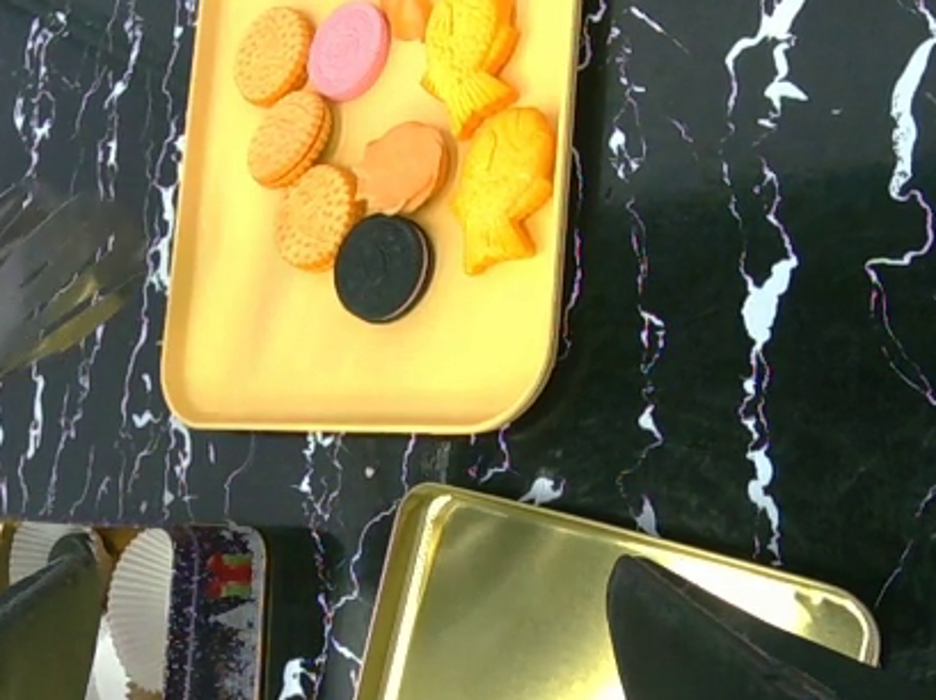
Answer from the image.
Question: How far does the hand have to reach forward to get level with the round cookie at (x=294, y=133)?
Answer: 0.30 metres

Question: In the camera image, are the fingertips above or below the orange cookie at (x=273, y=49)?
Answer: below

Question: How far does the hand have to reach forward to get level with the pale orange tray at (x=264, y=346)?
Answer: 0.24 metres

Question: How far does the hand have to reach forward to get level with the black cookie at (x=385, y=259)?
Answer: 0.22 metres

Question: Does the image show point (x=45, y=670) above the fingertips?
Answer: no

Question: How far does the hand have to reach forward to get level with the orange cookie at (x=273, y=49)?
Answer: 0.35 metres

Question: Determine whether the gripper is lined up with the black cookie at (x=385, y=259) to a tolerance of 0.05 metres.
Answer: no

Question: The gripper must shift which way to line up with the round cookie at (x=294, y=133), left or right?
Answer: left

